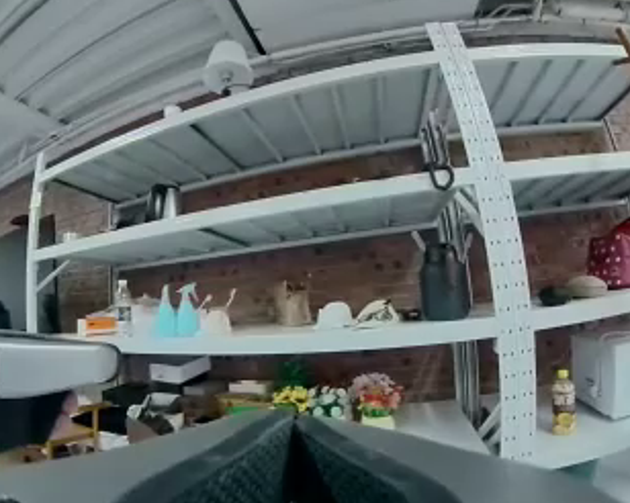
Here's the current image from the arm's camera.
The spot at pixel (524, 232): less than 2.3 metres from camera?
Yes
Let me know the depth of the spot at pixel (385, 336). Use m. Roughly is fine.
0.82
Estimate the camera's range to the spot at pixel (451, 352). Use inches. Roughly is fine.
54
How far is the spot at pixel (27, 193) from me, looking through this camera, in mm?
2297
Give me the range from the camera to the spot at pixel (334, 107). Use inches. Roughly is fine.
46
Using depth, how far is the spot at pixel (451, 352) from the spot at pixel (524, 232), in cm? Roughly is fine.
69
